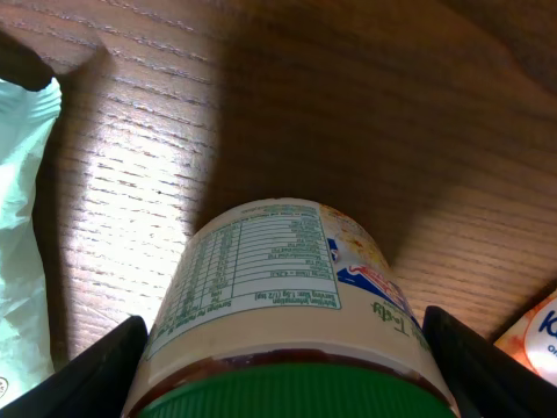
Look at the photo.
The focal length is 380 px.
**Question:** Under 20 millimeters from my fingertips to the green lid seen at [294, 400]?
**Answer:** no

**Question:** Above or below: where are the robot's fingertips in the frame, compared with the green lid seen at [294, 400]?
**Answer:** above

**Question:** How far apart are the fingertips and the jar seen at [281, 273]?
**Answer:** around 2.8 centimeters

